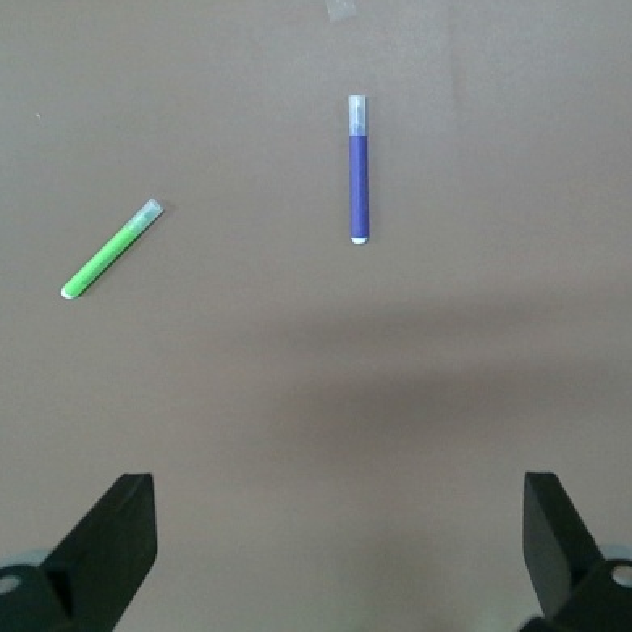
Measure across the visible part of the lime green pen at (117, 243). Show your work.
Actual size ≈ 13.0 cm
Edges: (64, 297), (157, 204)
Size in the image = √((157 − 64)² + (297 − 204)²) = 132 px
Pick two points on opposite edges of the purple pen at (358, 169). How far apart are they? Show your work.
Actual size ≈ 13.1 cm
Edges: (358, 96), (358, 243)
Size in the image = 243 − 96 = 147 px
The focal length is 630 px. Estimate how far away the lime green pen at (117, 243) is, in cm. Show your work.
Distance = focal length × actual size ÷ size in the image = 630 × 13.0 ÷ 132 = 62.0 cm
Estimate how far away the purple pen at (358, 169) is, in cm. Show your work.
Distance = focal length × actual size ÷ size in the image = 630 × 13.1 ÷ 147 = 56.1 cm
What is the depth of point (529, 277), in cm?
56.8
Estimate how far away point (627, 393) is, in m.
0.576
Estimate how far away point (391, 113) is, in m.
0.558
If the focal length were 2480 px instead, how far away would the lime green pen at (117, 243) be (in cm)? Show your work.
Distance = focal length × actual size ÷ size in the image = 2480 × 13.0 ÷ 132 = 244.2 cm
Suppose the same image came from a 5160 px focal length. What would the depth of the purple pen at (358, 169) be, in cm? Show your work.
Distance = focal length × actual size ÷ size in the image = 5160 × 13.1 ÷ 147 = 459.8 cm
